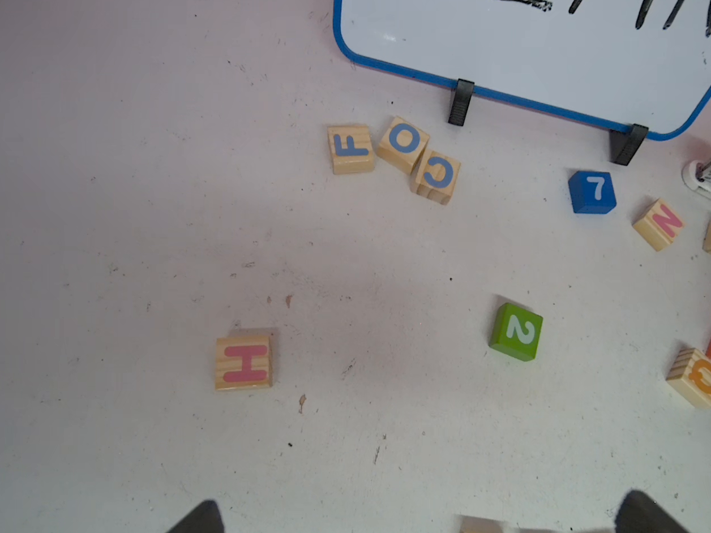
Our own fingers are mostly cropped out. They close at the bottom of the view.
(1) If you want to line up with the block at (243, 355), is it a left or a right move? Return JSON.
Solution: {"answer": "left"}
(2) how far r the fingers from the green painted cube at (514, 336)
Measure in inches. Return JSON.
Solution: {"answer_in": 7.3}
